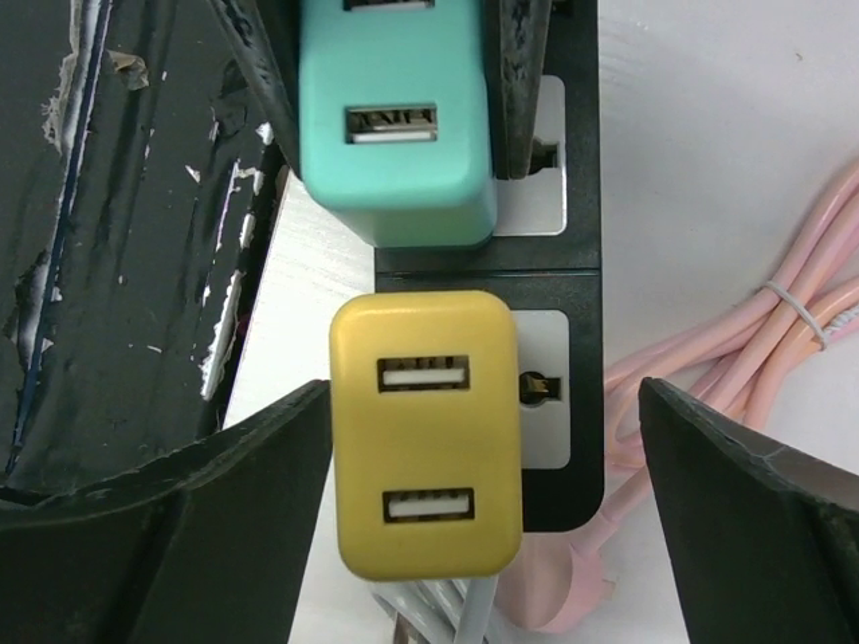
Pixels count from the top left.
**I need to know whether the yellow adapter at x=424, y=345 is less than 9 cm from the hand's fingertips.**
Yes

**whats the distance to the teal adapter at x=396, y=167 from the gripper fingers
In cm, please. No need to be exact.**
Approximately 8 cm

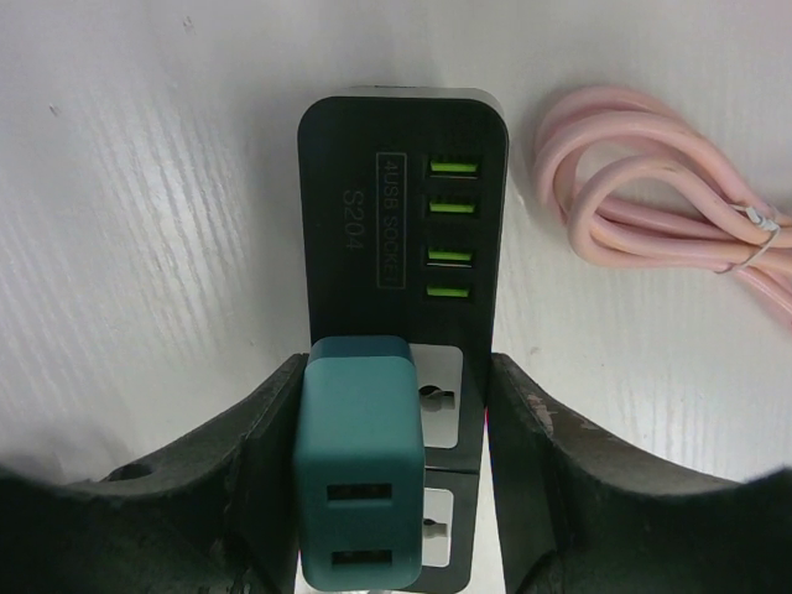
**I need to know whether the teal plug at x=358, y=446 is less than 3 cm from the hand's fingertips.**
No

